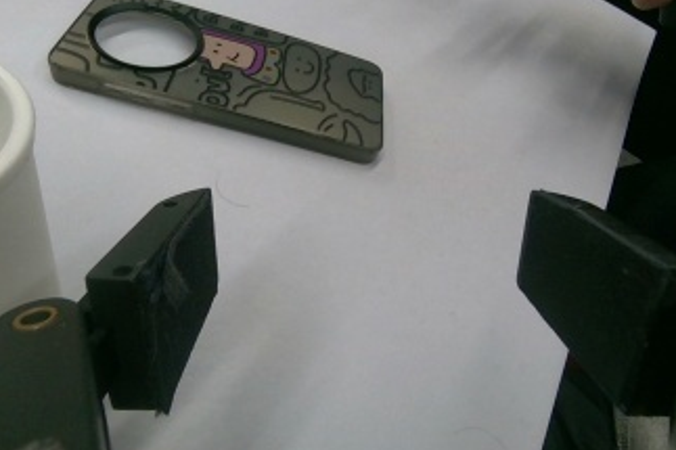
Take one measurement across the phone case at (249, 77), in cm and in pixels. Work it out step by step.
Physical size: about 16.3 cm
Edges: (69, 29), (381, 112)
Apparent size = sqrt((381 - 69)^2 + (112 - 29)^2) = 323 px
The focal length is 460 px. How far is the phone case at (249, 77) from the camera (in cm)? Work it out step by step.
Depth = focal length * physical size / apparent size = 460 * 16.3 / 323 = 23.2 cm
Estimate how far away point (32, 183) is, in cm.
8.5
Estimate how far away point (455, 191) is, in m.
0.245
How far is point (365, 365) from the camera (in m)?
0.174
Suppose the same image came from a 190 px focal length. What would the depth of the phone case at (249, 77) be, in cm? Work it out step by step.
Depth = focal length * physical size / apparent size = 190 * 16.3 / 323 = 9.6 cm
